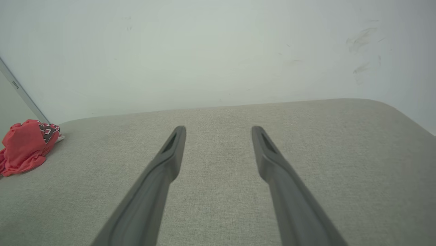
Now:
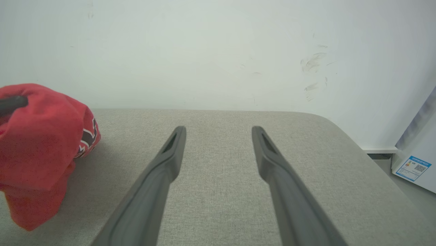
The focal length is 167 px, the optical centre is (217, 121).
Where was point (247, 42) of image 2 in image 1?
[283, 28]
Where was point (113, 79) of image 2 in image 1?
[154, 84]
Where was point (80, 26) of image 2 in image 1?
[121, 39]
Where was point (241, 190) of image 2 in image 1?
hidden
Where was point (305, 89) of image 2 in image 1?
[353, 72]
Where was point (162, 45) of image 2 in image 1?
[196, 45]
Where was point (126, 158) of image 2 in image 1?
hidden
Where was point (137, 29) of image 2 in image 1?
[171, 34]
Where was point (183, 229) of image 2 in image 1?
[238, 224]
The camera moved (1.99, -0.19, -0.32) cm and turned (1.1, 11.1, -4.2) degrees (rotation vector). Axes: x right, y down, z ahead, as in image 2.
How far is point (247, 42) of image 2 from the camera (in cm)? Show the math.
Same point in image 1: (283, 28)
Lens distortion: small
With the camera's turn undone = (283, 28) rotated by (-1.1, -11.1, 4.2) degrees = (253, 41)
Disparity in x = 253 - 247 = 6 px, too small to triangulate
Depth ≈ 53.5 cm
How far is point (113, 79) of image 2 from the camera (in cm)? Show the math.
Same point in image 1: (154, 84)
Lens distortion: small
With the camera's turn undone = (154, 84) rotated by (-1.1, -11.1, 4.2) degrees = (117, 78)
Disparity in x = 117 - 113 = 4 px, too small to triangulate
Depth ≈ 60.7 cm
